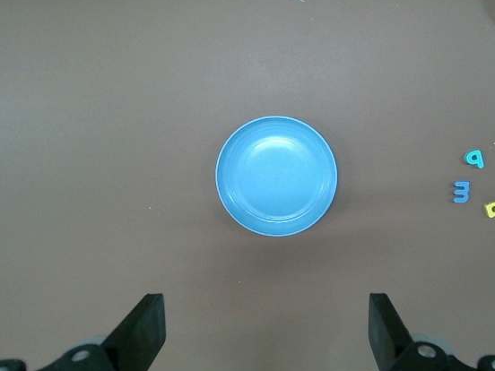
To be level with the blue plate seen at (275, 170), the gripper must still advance 41.4 centimeters.
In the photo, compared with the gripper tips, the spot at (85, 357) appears lower.
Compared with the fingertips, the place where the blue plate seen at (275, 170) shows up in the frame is higher.
